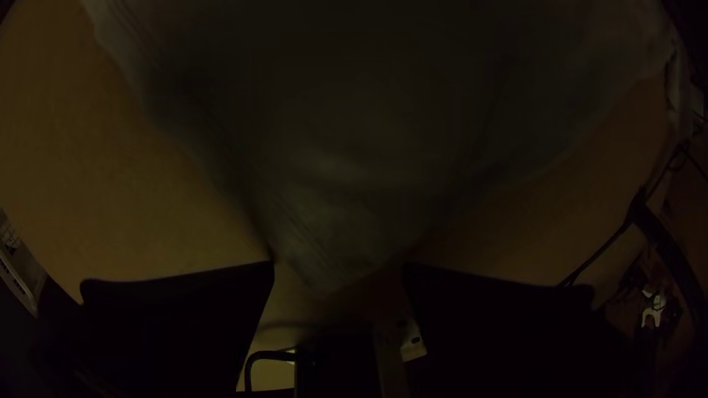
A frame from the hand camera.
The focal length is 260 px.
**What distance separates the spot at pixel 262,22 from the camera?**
Close to 2.5 in.

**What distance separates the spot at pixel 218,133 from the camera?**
Close to 3.2 in.

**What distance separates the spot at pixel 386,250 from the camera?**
Close to 4.6 in.

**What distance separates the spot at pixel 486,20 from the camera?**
Close to 2.4 in.

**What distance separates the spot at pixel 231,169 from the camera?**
Close to 3.5 in.

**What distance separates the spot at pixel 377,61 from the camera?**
Close to 2.8 in.

